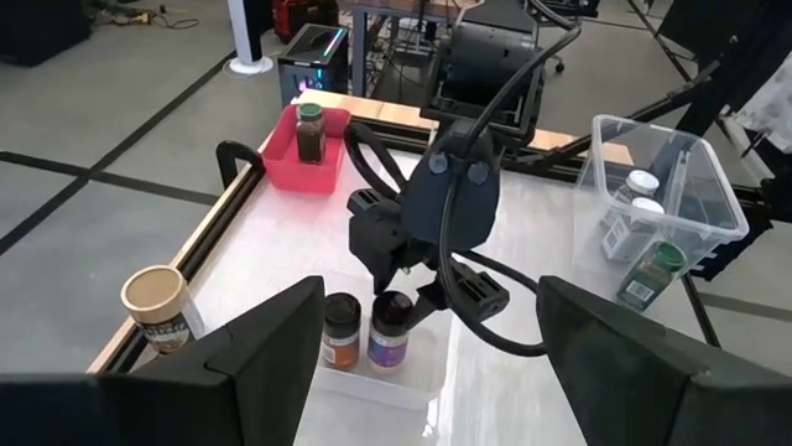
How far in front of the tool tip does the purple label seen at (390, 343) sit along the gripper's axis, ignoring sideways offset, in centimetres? Along where the gripper points, the separation between its tips and the purple label seen at (390, 343) is 26.6 cm.
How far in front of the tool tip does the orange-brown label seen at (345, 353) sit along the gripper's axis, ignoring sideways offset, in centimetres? Along where the gripper points, the separation between its tips and the orange-brown label seen at (345, 353) is 27.6 cm.
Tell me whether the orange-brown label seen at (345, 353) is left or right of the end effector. Compared with the jaws, the orange-brown label seen at (345, 353) is off to the left.
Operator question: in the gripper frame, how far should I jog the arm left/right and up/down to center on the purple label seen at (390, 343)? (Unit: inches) The in-plane displacement from the gripper axis to the purple label seen at (390, 343) amounts to 0.8 in to the left and 8.3 in down.
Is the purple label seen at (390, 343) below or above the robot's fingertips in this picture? The purple label seen at (390, 343) appears below the robot's fingertips in the picture.
